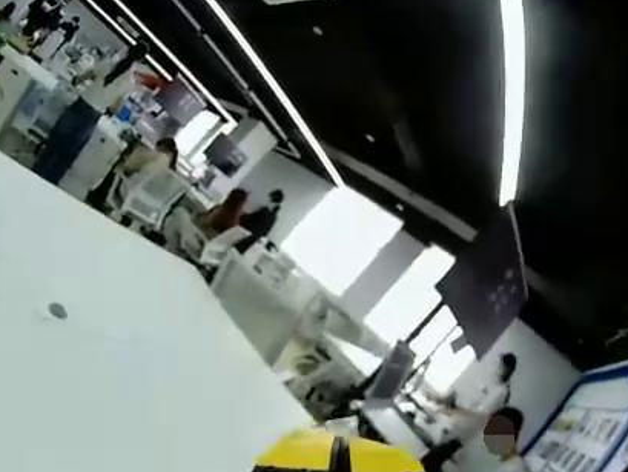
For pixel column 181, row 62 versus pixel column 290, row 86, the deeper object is pixel column 181, row 62.
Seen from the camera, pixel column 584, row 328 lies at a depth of 10 ft.
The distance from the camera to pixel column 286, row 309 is 4 ft.
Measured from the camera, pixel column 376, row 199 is 18 ft away.
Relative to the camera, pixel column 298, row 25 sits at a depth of 10 ft.
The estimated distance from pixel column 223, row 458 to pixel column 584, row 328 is 15 ft.
